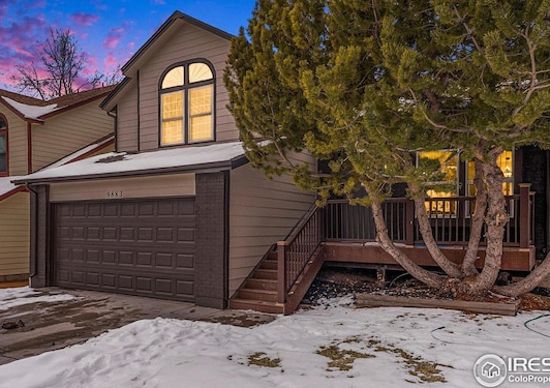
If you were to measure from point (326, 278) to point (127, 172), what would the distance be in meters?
4.73

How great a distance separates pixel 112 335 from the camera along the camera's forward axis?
556 centimetres

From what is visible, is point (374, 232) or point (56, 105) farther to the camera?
point (56, 105)

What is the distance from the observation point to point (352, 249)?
8.53 metres

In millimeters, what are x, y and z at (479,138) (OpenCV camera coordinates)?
(2770, -760, 5718)

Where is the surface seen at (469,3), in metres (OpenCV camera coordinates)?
(2.22, -2.17, 4.76)

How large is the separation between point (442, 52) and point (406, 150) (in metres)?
1.40

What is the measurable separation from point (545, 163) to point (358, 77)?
16.5 feet

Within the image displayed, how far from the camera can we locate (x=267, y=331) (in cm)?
596

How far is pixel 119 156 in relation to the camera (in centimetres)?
1067

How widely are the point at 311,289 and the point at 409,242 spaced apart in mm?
2163

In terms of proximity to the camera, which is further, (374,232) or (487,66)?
(374,232)

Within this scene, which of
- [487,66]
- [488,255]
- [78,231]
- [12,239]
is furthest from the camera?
[12,239]

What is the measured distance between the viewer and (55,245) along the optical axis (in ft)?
34.1

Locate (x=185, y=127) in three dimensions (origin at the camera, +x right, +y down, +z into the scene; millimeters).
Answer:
(-2175, -1611, 10151)

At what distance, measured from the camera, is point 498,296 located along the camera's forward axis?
6.99 metres

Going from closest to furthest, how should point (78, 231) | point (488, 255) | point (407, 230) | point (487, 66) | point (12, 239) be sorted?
1. point (487, 66)
2. point (488, 255)
3. point (407, 230)
4. point (78, 231)
5. point (12, 239)

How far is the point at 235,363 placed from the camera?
4.49 m

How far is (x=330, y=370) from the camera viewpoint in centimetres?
428

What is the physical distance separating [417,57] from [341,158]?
251 centimetres

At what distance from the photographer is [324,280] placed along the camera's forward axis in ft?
29.6

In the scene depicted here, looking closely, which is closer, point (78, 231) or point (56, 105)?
point (78, 231)

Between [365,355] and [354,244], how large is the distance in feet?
12.8
